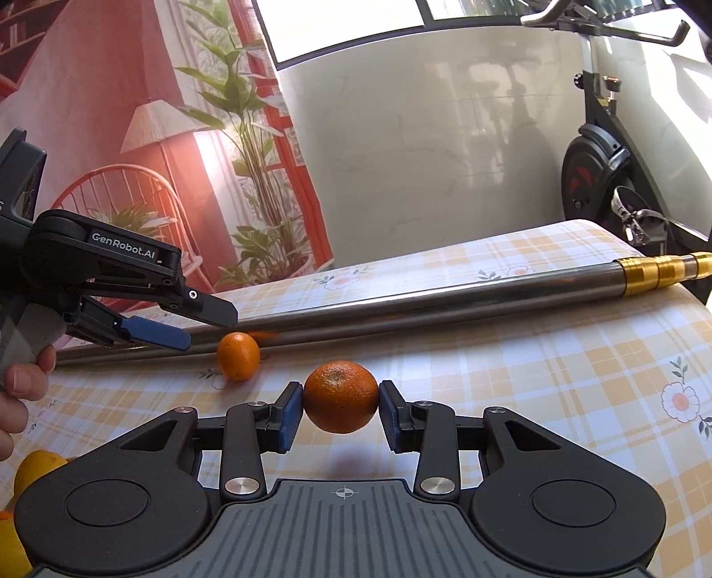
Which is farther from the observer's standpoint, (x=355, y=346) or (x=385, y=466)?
(x=355, y=346)

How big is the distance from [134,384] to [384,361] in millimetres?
261

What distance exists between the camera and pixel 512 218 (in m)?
1.198

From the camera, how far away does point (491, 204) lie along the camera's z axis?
1187 millimetres

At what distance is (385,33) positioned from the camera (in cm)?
97.4

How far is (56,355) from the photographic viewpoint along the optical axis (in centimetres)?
39.9

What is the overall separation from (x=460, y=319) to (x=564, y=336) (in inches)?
3.08

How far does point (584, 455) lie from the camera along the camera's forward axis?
0.187 ft

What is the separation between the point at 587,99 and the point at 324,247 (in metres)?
1.061

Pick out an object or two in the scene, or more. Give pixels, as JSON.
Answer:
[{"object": "lemon", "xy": [38, 467]}]

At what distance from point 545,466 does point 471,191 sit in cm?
131.9

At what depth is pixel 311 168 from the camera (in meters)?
1.216

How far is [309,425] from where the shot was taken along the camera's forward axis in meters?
0.197

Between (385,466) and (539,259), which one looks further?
(539,259)

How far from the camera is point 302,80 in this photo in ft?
3.445

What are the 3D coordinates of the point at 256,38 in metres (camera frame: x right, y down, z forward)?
(-0.295, -0.948, 0.829)

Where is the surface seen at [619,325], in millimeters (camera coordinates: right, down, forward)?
(196, 10, 174)

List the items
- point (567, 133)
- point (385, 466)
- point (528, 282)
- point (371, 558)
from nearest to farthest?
point (371, 558) → point (385, 466) → point (528, 282) → point (567, 133)
